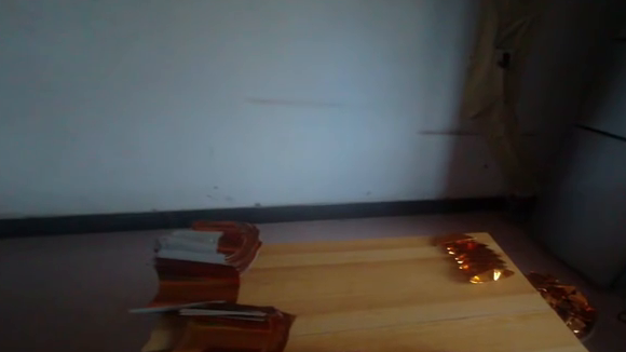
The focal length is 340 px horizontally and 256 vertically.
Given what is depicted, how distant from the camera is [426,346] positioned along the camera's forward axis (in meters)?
0.40

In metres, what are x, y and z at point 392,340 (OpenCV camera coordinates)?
(0.099, 0.303, 0.423)

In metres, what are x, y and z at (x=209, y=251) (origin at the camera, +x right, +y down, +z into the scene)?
(-0.158, 0.158, 0.587)

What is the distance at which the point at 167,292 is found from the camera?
61.4 cm

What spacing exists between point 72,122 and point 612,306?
235.0 cm

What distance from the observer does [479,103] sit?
4.837ft

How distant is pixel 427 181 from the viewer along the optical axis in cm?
174.9

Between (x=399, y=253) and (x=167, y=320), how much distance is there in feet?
1.29

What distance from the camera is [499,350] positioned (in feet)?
1.20

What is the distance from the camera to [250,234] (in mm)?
684

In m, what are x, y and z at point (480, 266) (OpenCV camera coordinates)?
(0.304, 0.215, 0.562)

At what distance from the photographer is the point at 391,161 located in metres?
1.69

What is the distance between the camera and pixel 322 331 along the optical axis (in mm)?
468

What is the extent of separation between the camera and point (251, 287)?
0.59 meters
